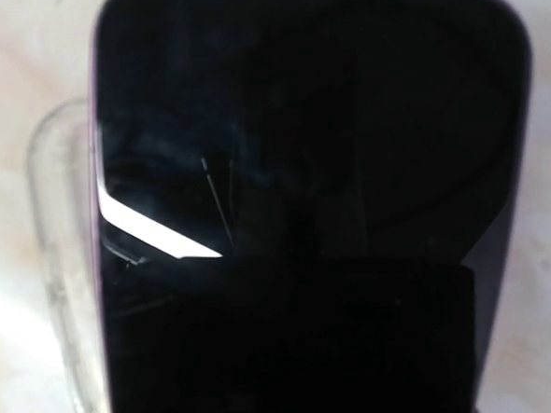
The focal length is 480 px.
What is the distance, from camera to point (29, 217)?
0.11 metres

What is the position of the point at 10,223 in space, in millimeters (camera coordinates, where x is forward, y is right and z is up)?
(113, -68, -4)

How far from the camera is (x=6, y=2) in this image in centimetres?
11.2

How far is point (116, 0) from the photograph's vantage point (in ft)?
0.36

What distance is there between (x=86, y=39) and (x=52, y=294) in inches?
2.55

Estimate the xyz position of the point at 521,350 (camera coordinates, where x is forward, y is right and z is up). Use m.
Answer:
(0.111, 0.063, -0.037)

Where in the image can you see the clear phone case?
(60, 261)

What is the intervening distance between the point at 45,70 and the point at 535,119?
125mm

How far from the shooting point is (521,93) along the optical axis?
11.0 centimetres

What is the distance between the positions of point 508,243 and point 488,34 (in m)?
0.05

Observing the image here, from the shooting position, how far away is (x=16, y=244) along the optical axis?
11.3cm

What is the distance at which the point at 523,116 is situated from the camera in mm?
110

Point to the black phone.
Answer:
(311, 167)

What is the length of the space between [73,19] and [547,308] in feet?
0.47

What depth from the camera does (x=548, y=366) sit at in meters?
0.11

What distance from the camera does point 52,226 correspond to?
11.2 centimetres
